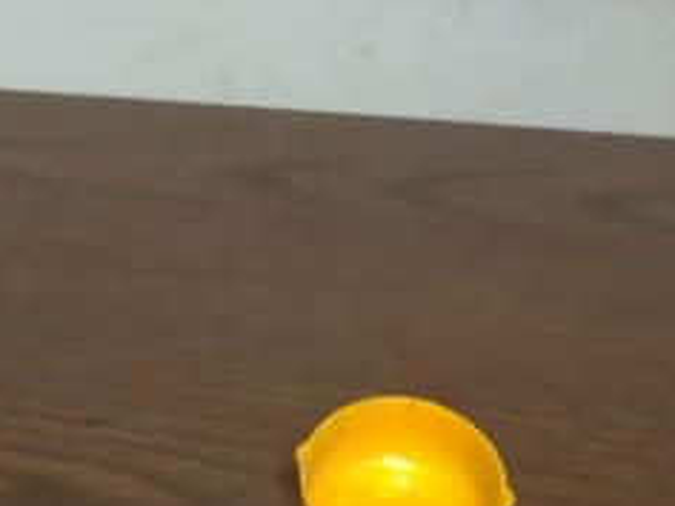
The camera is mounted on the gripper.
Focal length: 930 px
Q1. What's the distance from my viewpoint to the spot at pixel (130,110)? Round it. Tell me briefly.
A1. Relative to the camera, the spot at pixel (130,110) sits at a depth of 59 centimeters.

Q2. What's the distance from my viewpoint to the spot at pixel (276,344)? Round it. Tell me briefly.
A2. Relative to the camera, the spot at pixel (276,344) sits at a depth of 40 centimeters.

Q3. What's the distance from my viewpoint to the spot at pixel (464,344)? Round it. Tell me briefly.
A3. Relative to the camera, the spot at pixel (464,344) sits at a depth of 41 centimeters.

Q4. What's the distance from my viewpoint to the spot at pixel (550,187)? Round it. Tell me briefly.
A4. Relative to the camera, the spot at pixel (550,187) sits at a depth of 55 centimeters.

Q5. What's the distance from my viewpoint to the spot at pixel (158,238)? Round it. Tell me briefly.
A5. Relative to the camera, the spot at pixel (158,238) sits at a depth of 46 centimeters.

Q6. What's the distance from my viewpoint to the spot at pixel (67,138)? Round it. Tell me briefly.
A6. Relative to the camera, the spot at pixel (67,138) sits at a depth of 55 centimeters.

